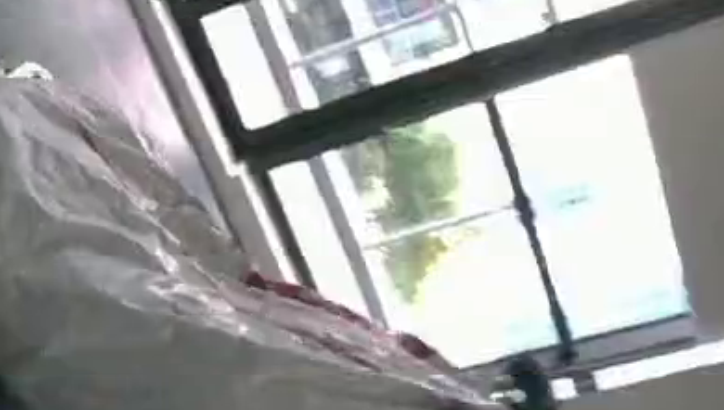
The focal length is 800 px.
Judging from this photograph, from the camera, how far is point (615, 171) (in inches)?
127.72

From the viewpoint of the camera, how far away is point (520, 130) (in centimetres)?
323.7

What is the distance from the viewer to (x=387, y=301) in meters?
3.599

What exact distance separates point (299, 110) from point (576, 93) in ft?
3.556

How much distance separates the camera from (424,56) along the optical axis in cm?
315.2

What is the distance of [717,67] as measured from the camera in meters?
2.966

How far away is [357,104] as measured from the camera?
322.2 cm

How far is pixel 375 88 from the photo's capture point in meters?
3.199

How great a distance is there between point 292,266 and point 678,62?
174.3 centimetres

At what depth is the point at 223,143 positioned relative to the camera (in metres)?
3.318

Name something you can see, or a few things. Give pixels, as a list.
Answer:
- parcel [184, 384]

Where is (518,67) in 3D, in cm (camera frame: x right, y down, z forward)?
(58.1, -52.0, 307.9)

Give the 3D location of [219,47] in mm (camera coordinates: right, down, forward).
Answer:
(-590, -650, 3232)
